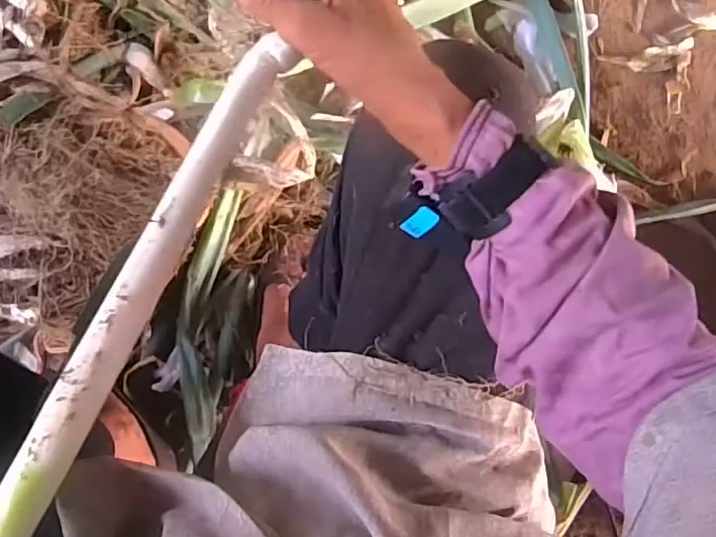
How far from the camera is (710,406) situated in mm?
260

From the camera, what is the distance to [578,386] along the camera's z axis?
336 mm

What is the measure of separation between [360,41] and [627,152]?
694 mm

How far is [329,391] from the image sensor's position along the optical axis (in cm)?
43.0

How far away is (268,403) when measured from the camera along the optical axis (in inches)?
18.33

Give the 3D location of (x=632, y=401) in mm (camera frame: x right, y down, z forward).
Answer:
(142, 73, 298)

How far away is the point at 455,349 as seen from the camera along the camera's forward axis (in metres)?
0.41

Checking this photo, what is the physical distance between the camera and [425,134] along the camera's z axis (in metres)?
0.32

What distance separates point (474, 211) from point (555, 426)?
145 millimetres

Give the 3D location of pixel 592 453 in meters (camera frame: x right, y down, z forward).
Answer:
(0.141, 0.115, 0.347)

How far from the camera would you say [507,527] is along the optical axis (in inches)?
15.08

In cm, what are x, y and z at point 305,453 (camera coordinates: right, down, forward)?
(-3.1, 11.9, 38.6)

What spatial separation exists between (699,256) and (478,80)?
0.62 metres

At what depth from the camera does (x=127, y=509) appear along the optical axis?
0.38m

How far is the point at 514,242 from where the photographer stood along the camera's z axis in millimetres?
325
